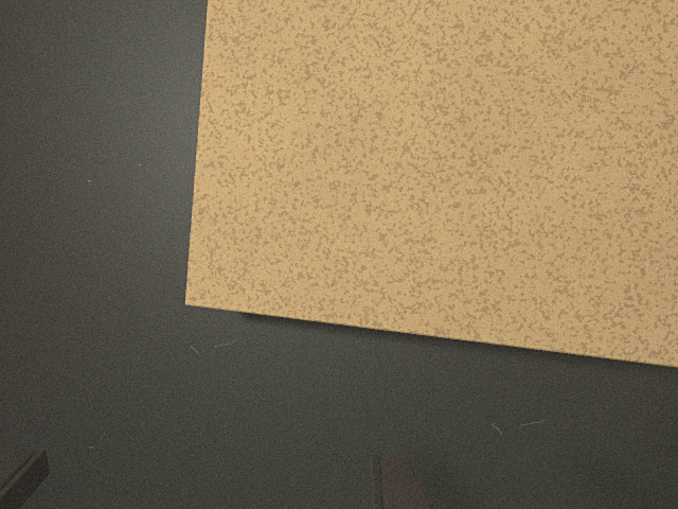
Need the closer of the surface at (576, 98) and the surface at (30, 234) to the camera.
The surface at (576, 98)
Which is the far one, the box @ (444, 170) or the surface at (67, 456)?
The surface at (67, 456)
What distance separates the surface at (214, 256) from the camera? Give it in millimetres. No need to be exact.
244 millimeters
What's the depth to the surface at (219, 428)? Give it in millimetres. No need to be exact.
304 millimeters
Distance of the box @ (444, 170) relative to the surface at (67, 456)? Give it in millimetres. No need to be exact.
292 millimeters
Tell me the distance from the camera to the surface at (150, 233). Give it in millimetres. No need to be exact.
305 millimeters
How far away does the surface at (173, 127) sit from the point where this was shot? Give it in millimetres. No need to be exact.
299 millimeters
